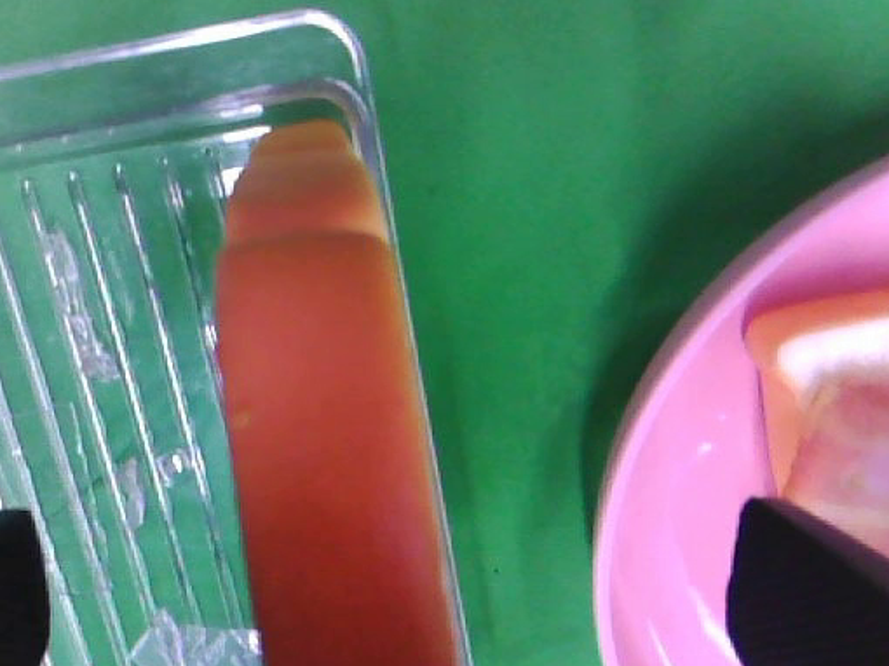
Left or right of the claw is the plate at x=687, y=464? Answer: right
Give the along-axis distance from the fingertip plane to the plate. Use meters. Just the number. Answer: 0.088
